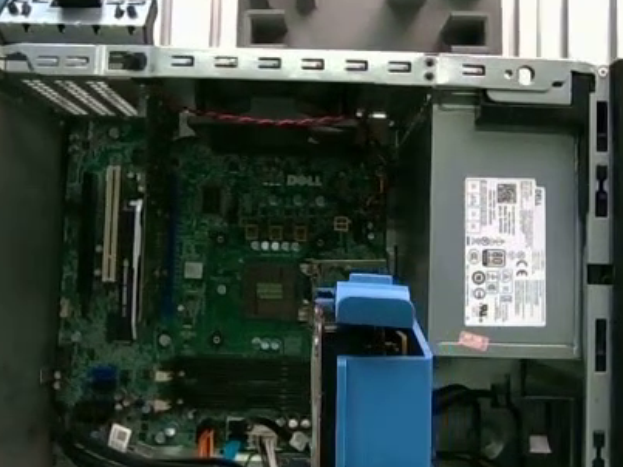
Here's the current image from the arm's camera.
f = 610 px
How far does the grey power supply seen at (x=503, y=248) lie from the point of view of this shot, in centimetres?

It's about 31.7 cm away.

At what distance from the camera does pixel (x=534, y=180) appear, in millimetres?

The depth is 319 mm.

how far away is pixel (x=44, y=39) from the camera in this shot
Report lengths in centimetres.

Roughly 35.7 cm from the viewpoint.

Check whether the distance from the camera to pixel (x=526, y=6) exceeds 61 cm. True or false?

False.

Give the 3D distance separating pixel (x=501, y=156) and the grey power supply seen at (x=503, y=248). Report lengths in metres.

Close to 0.048 m.

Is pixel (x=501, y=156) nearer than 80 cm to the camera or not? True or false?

True.

